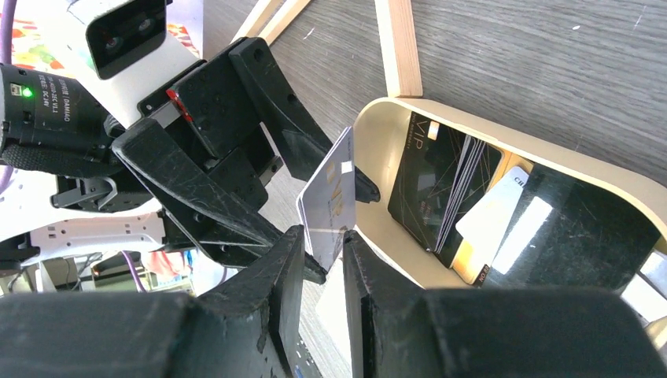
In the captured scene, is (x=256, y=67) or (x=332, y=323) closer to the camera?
(x=256, y=67)

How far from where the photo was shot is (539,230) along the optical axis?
16.9 cm

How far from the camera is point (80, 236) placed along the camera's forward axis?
47.8 cm

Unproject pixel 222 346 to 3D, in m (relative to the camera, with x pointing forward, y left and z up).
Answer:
(0.047, 0.015, -0.021)

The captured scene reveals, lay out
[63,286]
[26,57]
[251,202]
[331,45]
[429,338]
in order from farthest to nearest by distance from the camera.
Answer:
[63,286] > [26,57] > [331,45] > [251,202] > [429,338]

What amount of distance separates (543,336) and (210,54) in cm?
73.2

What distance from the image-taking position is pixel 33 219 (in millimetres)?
304

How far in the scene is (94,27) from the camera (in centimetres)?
13.7

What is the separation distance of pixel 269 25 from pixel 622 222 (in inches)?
14.74

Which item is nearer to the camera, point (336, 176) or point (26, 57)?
point (336, 176)

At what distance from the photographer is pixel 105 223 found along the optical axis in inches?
20.21

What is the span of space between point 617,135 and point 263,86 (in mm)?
178

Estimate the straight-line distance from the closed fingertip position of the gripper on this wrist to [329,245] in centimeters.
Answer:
3.7

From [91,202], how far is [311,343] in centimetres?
30.9

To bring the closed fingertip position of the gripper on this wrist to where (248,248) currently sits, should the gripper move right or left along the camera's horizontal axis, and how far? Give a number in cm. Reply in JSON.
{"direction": "left", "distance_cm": 4.7}

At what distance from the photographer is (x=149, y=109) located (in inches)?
7.07

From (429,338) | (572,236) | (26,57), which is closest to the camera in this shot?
(429,338)

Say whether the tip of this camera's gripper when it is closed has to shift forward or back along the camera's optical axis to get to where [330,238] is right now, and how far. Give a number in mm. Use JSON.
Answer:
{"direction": "forward", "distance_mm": 36}

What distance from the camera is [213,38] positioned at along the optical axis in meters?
0.625

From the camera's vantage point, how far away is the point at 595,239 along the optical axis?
151 millimetres

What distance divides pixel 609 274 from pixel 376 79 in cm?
20.2

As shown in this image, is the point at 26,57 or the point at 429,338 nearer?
the point at 429,338

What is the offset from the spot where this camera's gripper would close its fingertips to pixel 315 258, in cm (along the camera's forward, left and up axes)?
(2.5, 0.4, -1.5)

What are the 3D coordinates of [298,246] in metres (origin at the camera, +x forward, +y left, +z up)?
(0.123, 0.011, -0.019)

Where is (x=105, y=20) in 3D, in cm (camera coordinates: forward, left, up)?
(13.9, 9.3, 7.1)

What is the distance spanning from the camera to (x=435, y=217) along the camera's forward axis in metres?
0.223

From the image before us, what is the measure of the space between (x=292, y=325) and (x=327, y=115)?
0.886 feet
